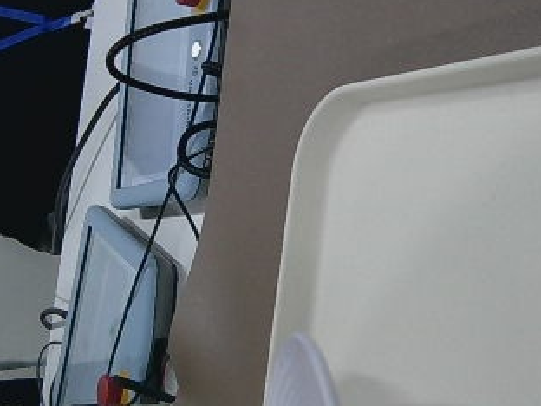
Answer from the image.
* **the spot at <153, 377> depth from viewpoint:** 71.4cm
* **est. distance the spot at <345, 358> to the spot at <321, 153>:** 8.4cm
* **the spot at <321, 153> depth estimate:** 33.0cm
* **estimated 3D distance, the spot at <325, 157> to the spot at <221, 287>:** 10.9cm
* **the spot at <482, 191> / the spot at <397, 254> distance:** 4.5cm
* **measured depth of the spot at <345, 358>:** 30.5cm
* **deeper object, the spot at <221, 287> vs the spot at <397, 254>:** the spot at <221, 287>
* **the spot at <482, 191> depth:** 25.2cm
